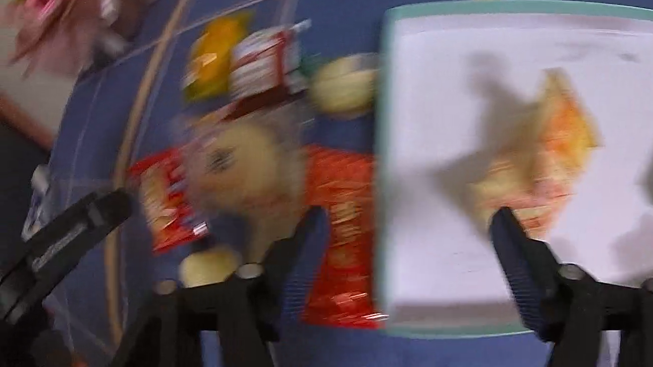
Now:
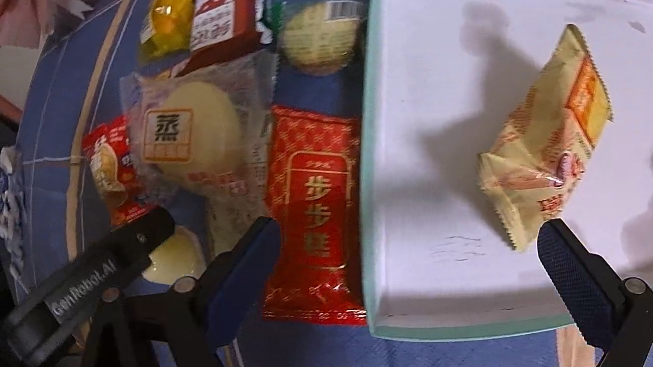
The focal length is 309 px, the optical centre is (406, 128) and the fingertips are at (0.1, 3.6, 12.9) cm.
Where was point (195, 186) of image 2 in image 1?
[239, 210]
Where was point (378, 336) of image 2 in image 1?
[393, 335]
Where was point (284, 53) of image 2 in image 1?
[315, 101]
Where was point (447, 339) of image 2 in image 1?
[453, 337]
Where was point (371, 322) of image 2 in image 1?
[387, 324]
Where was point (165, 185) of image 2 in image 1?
[210, 209]
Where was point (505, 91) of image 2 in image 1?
[501, 129]
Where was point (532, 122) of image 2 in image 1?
[520, 154]
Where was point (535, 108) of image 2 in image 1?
[523, 143]
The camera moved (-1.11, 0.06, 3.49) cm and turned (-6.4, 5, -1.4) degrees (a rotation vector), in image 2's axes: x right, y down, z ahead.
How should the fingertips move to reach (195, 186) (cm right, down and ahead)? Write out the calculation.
In image 1: (239, 210)
Lens distortion: too large to triangulate
Depth by eye ≈ 12.3 cm
Right of the camera ≈ -10.2 cm
Down from the camera ≈ 2.8 cm
Offset = (right, down, depth) − fingertips = (-10.2, 2.8, 12.3) − (0.1, 3.6, 12.9) = (-10.3, -0.8, -0.6) cm
Between the fingers? no
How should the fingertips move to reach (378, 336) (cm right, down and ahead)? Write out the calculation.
In image 1: (393, 335)
Lens distortion: large, but it has little effect on this depth
Without the rotation = (393, 335) rotated by (6.4, -5, 1.4) degrees = (363, 289)
Shift in y = 289 − 336 = -47 px
Pixels from centre = 289 − 128 = 161 px
Depth = (focal length × move down − pixels from centre × move ahead) ÷ shift = (309 × 0.06 − 161 × 3.49) ÷ (-47) = (18.54 − 561.89) ÷ (-47) = -543.35 ÷ (-47) = 11.6 cm
Right of the camera ≈ -1.2 cm
Down from the camera ≈ 9.4 cm
Offset = (right, down, depth) − fingertips = (-1.2, 9.4, 11.6) − (0.1, 3.6, 12.9) = (-1.3, 5.8, -1.3) cm
Between the fingers? no
